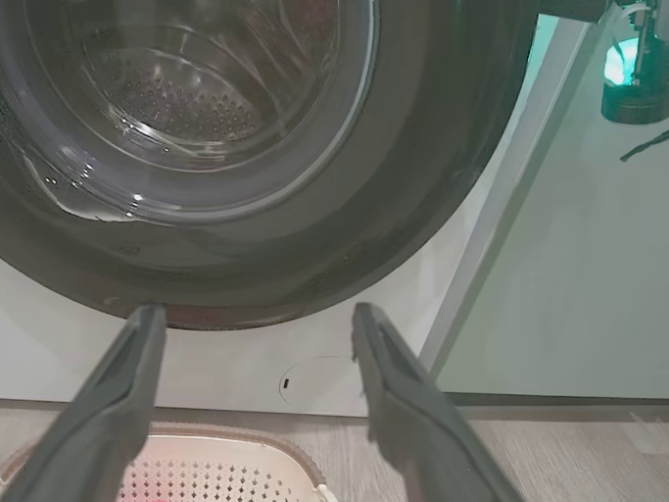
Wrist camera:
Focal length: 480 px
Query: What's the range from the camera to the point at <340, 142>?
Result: About 403 mm.
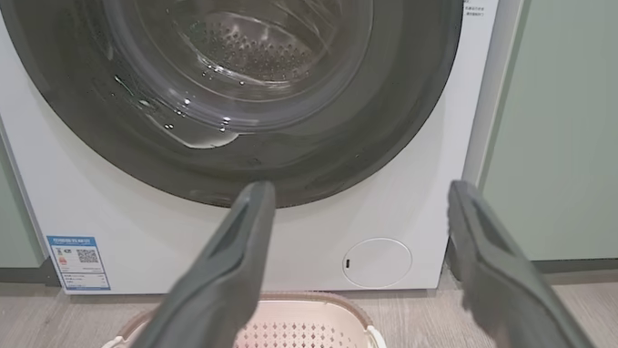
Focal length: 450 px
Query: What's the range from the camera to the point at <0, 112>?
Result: About 587 mm.
